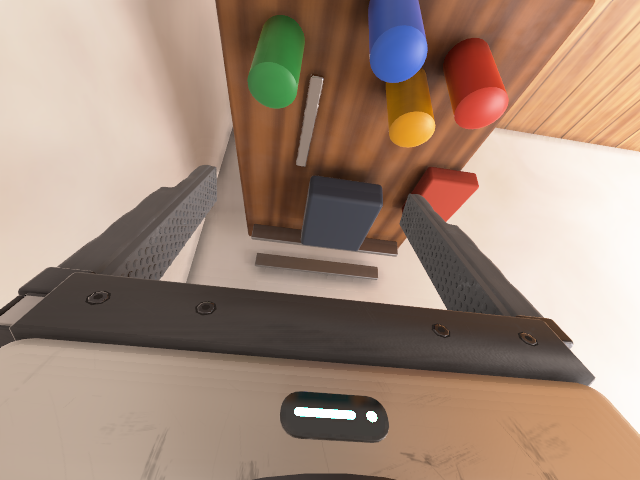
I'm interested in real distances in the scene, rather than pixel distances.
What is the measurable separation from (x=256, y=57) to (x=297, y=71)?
0.141ft

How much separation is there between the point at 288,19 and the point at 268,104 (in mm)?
100

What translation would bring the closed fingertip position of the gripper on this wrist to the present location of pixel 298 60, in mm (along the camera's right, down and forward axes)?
(-18, -163, 116)

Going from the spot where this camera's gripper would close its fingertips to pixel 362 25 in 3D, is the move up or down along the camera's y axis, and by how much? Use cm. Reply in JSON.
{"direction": "up", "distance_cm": 21.3}

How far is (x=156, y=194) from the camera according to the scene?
144 millimetres

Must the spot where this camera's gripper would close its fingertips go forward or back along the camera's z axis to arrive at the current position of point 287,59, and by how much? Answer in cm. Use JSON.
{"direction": "forward", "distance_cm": 9.7}

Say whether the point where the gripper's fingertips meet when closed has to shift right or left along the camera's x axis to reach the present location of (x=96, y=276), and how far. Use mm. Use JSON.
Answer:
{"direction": "left", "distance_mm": 51}

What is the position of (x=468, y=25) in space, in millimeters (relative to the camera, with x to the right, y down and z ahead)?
(165, -238, 333)

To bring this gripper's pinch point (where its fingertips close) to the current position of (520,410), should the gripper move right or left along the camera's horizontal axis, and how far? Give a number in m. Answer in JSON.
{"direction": "right", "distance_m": 0.044}

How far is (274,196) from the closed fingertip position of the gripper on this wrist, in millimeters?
436

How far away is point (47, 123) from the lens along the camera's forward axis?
0.325 metres

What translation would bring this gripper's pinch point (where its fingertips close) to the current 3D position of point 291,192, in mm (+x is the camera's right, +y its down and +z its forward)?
(-53, -67, 407)

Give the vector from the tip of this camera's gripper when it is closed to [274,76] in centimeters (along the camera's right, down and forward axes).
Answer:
(-4.1, -13.4, 9.3)

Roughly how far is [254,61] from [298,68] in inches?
1.83

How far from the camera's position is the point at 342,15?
1.090 feet

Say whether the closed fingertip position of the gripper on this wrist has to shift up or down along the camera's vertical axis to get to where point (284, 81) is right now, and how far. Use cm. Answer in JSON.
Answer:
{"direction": "up", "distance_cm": 13.1}

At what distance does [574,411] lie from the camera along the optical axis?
0.200 ft

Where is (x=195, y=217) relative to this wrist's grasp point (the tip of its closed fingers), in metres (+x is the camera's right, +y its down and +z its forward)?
(-0.064, 0.017, -0.041)

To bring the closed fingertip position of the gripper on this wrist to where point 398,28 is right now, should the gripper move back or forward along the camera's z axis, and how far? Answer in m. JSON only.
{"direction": "forward", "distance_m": 0.052}

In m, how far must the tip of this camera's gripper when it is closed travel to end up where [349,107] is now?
0.282
